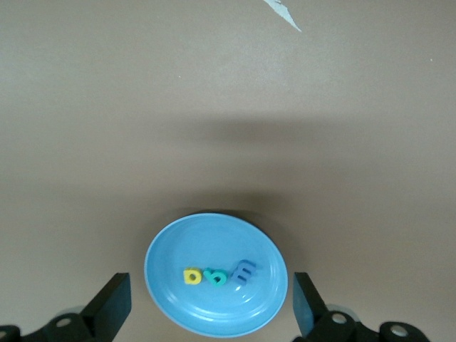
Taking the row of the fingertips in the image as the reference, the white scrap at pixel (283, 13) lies above it.
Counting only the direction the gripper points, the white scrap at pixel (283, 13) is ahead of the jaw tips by 0.15 m.
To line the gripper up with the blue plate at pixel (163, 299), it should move 0.09 m left and 0.14 m down.
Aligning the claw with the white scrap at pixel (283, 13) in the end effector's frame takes 0.07 m right and 0.22 m up.
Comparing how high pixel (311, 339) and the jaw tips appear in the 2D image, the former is lower.
